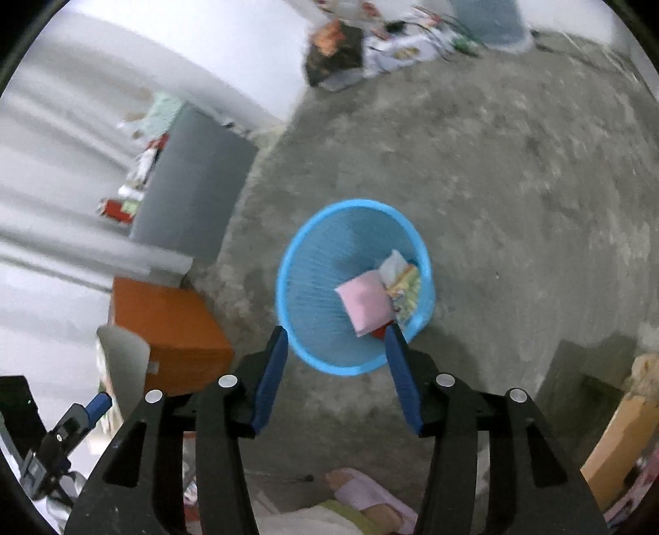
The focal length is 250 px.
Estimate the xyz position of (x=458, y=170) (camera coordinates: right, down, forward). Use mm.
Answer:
(272, -224, 489)

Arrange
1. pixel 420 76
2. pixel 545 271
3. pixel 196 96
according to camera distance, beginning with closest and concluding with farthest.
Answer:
pixel 545 271
pixel 420 76
pixel 196 96

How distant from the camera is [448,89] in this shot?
53.0 cm

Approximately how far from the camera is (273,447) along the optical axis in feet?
2.022

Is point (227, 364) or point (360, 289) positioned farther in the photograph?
point (227, 364)

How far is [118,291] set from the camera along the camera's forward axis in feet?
2.136

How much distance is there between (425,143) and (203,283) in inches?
39.68

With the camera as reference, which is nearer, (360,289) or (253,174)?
(360,289)

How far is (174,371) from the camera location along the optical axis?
2.005ft

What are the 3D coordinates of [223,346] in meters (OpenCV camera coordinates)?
(-0.374, 0.248, 0.757)

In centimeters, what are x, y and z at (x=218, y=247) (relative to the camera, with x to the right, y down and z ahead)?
(-49.3, -9.9, 98.3)

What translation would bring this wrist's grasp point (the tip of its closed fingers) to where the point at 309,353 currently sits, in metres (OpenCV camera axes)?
(-0.042, 0.085, 0.233)

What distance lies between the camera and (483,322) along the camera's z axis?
0.409 meters

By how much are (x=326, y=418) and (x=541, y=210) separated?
66.9 centimetres

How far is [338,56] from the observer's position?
586 mm

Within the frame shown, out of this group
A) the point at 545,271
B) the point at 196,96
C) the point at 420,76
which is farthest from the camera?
the point at 196,96

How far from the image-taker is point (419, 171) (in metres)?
0.545

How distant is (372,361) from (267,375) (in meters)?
0.252

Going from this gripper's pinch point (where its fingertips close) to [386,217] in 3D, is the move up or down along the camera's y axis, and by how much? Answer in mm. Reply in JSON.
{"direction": "up", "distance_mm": 114}

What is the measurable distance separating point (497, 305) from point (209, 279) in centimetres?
103.1

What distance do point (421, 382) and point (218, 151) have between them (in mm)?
1059

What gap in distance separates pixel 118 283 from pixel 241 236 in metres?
0.540

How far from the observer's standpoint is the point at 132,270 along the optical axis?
0.892 m

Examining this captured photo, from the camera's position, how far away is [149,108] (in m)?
0.612

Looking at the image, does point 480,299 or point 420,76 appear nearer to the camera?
point 480,299

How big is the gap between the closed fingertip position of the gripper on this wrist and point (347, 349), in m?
0.284

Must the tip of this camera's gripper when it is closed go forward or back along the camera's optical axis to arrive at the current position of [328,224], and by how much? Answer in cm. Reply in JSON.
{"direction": "forward", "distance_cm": 28.0}
